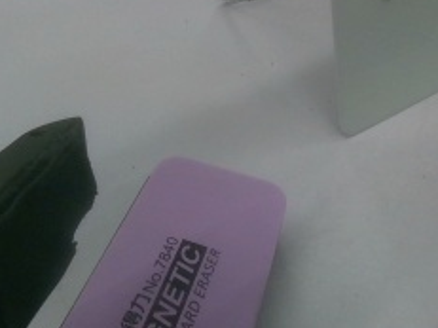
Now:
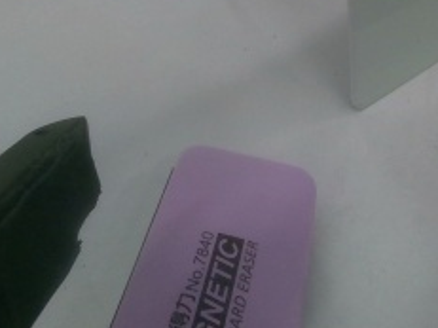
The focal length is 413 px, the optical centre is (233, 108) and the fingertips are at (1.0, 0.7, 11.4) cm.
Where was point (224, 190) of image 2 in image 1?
[194, 199]
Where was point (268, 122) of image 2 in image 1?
[255, 143]
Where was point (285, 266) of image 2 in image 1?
[244, 276]
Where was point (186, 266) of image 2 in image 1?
[147, 268]
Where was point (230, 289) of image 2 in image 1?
[186, 293]
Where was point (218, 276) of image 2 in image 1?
[177, 280]
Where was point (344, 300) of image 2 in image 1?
[313, 322]
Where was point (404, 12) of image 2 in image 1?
[394, 41]
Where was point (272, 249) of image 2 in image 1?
[233, 258]
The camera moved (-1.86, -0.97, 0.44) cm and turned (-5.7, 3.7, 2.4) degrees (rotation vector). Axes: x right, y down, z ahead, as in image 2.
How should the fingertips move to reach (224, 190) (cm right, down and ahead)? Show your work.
Match in image 1: (194, 199)
Lens distortion: small
With the camera's turn undone = (194, 199) rotated by (5.7, -3.7, -2.4) degrees = (171, 159)
Parallax in x = 171 − 224 = -53 px
Pixels from centre = 171 − 233 = -62 px
Depth = (focal length × move right − pixels from centre × move ahead) / parallax = (413 × (-1.86) − (-62) × 0.44) / (-53) = (-768.18 − (-27.28)) / (-53) = -740.9 / (-53) = 14.0 cm
Right of the camera = (x − centre x) × depth / focal length = (224 − 233) × 14.0 / 413 = -0.3 cm
Down from the camera = (y − centre y) × depth / focal length = (190 − 108) × 14.0 / 413 = 2.8 cm
From the fingertips = (right, down, depth) − fingertips = (-0.3, 2.8, 14.0) − (1.0, 0.7, 11.4) = (-1.3, 2.1, 2.6) cm
Would the fingertips close on that exact spot? no
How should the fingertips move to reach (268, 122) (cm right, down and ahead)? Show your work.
Match in image 1: (255, 143)
Lens distortion: small
With the camera's turn undone = (255, 143) rotated by (5.7, -3.7, -2.4) degrees = (229, 101)
Parallax in x = 229 − 268 = -39 px
Pixels from centre = 229 − 233 = -4 px
Depth = (focal length × move right − pixels from centre × move ahead) / parallax = (413 × (-1.86) − (-4) × 0.44) / (-39) = (-768.18 − (-1.76)) / (-39) = -766.42 / (-39) = 19.7 cm
Right of the camera = (x − centre x) × depth / focal length = (268 − 233) × 19.7 / 413 = 1.7 cm
Down from the camera = (y − centre y) × depth / focal length = (122 − 108) × 19.7 / 413 = 0.7 cm
From the fingertips = (right, down, depth) − fingertips = (1.7, 0.7, 19.7) − (1.0, 0.7, 11.4) = (0.7, 0.0, 8.3) cm
Would the fingertips close on that exact spot? no
